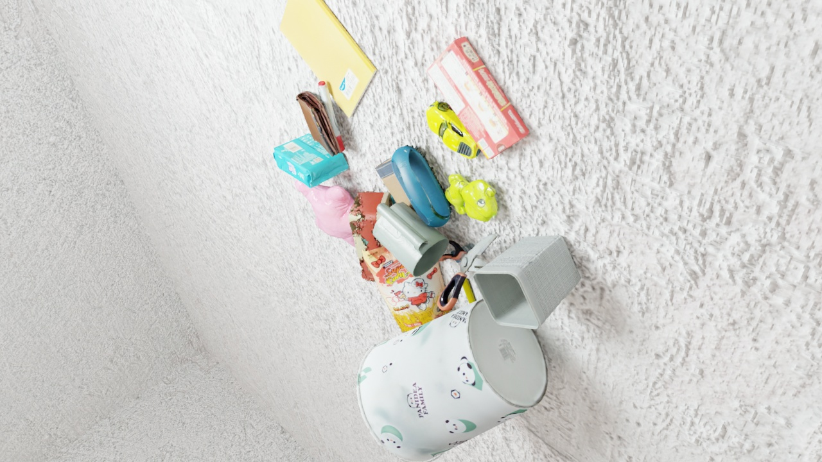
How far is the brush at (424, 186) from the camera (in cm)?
93.6
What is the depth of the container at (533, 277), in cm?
82.8
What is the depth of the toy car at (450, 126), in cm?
85.0
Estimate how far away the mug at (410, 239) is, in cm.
96.8
